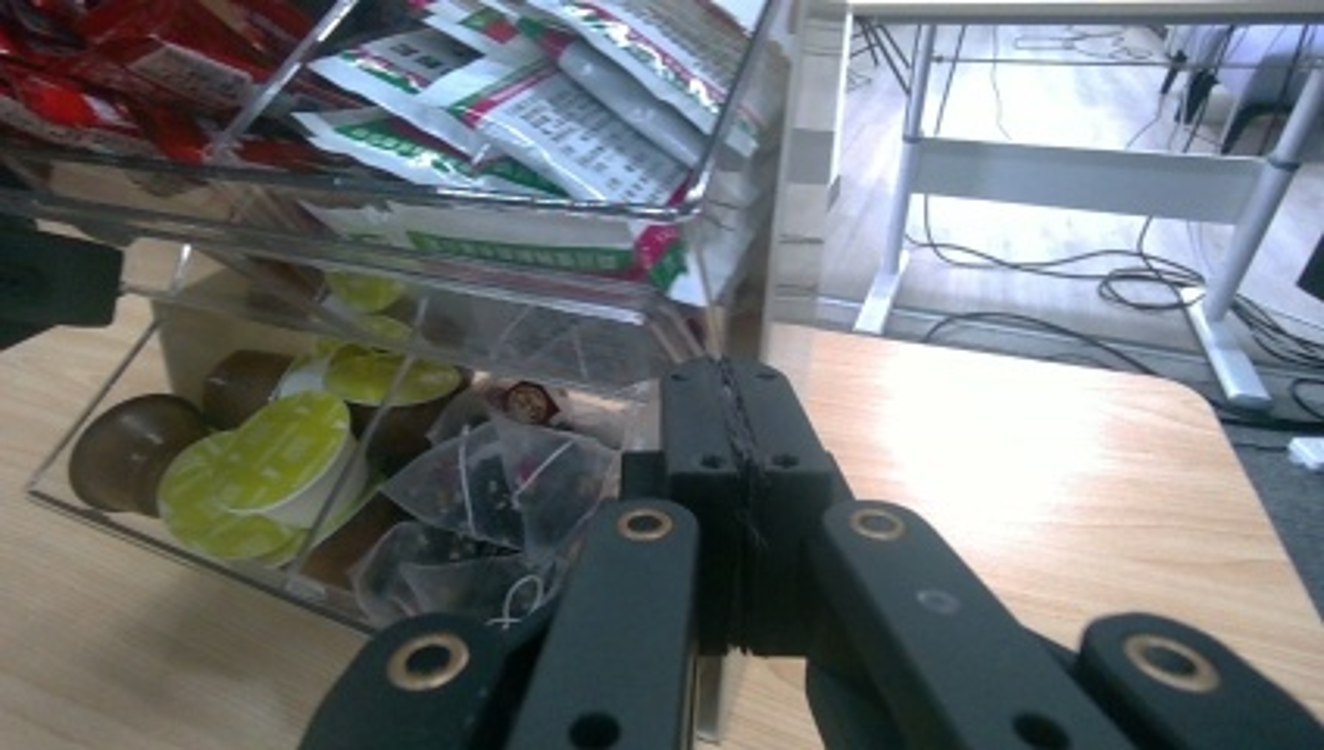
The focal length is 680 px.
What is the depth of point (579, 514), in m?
0.24
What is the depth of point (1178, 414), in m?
0.39
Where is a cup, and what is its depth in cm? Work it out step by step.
Pixel: (145, 429)
Edges: (92, 422), (163, 469)
Apparent size = √((163 − 92)² + (469 − 422)²) = 85 px
True size ≈ 3.4 cm
Depth = focal length × true size / apparent size = 680 × 3.4 / 85 = 27.2 cm
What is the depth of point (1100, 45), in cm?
324.2
